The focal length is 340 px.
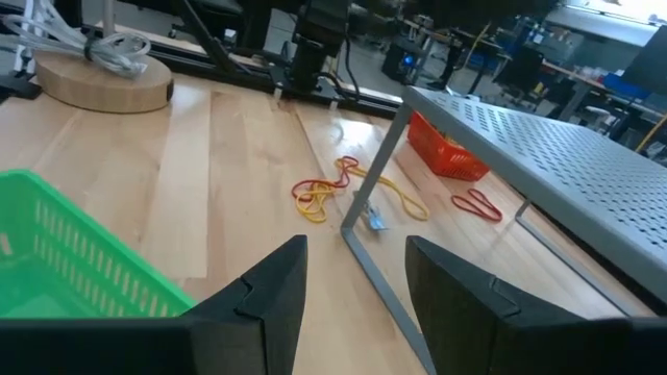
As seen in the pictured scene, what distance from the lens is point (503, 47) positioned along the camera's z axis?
3930 millimetres

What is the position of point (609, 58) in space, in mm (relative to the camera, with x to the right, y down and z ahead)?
(2875, -1352, 3455)

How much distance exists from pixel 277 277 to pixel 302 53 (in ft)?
1.89

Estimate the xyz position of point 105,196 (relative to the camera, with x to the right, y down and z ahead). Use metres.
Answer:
(-0.187, 0.006, 0.279)

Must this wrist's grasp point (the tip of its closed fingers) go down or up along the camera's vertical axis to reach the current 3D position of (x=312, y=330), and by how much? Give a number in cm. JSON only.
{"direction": "down", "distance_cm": 8.2}

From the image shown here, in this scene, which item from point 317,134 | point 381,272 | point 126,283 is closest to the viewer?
point 126,283

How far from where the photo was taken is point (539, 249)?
1.505 feet

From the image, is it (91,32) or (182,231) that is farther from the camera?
(91,32)

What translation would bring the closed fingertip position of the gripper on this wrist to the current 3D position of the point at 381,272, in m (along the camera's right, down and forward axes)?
(0.037, 0.059, 0.206)

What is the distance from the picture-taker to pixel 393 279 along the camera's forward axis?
1.025ft

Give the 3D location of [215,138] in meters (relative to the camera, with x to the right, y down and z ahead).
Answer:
(-0.142, -0.063, 0.414)

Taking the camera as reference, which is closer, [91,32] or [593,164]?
[593,164]

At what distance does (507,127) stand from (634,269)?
0.470ft

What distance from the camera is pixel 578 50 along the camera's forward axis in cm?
365.7

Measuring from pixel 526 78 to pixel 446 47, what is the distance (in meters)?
0.97

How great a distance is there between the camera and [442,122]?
24.3 cm

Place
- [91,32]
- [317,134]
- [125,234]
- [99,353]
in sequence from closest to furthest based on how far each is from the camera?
1. [99,353]
2. [125,234]
3. [91,32]
4. [317,134]

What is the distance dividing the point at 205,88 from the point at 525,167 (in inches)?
18.63

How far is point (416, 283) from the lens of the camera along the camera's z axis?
0.320ft

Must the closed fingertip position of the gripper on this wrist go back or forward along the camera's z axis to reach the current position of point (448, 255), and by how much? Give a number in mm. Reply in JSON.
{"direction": "back", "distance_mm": 20}

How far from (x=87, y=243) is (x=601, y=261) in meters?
0.62

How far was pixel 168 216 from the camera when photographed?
28.4 cm

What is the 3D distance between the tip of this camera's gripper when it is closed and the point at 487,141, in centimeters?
14.8

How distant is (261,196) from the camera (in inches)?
13.75

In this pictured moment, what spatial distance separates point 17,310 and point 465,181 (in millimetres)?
560

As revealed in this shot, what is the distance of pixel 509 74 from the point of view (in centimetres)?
393.4

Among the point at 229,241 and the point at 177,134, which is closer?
the point at 229,241
